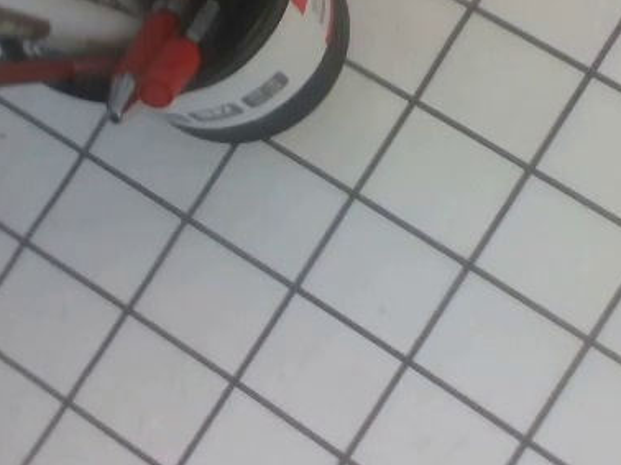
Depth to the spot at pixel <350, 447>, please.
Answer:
Looks like 34.6 cm.
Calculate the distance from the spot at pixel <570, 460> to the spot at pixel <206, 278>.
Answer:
Somewhere around 14.1 cm.
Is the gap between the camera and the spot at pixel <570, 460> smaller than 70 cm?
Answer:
yes
